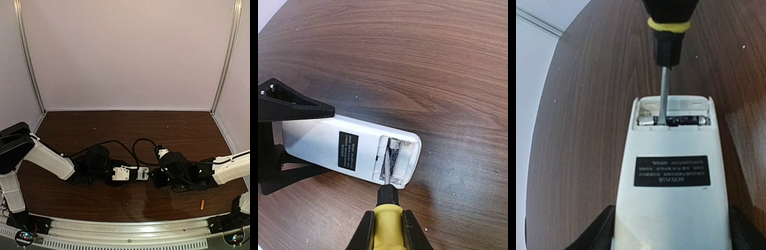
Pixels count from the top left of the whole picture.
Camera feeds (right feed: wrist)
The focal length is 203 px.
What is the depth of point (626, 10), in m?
0.30
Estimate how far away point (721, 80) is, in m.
0.14
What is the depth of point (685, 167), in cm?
9.8
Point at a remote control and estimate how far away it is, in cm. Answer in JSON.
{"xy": [674, 184], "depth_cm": 9.2}
